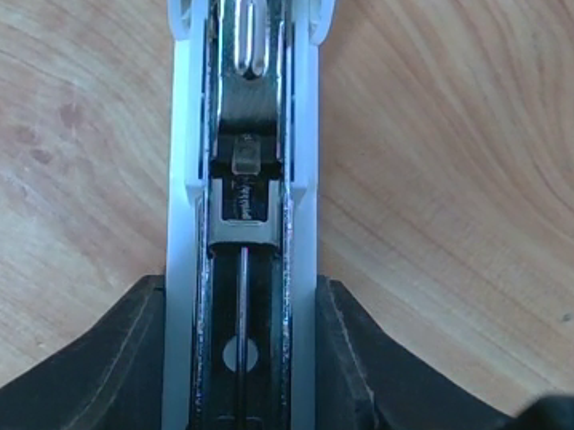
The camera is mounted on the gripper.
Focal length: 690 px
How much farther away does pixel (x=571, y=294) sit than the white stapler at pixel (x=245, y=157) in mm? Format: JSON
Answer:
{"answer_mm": 26}
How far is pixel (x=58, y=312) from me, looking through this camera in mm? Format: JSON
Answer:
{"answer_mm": 153}
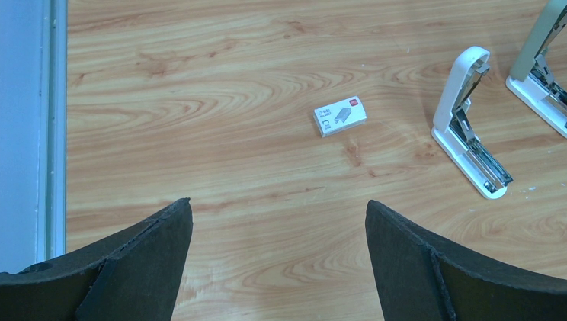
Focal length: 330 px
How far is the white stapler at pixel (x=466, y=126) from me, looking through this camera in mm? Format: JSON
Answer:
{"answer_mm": 351}
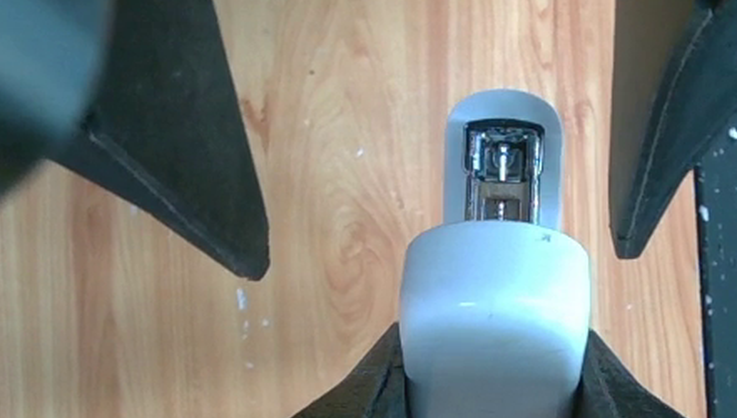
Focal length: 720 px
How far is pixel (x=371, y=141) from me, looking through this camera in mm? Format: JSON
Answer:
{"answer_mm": 319}
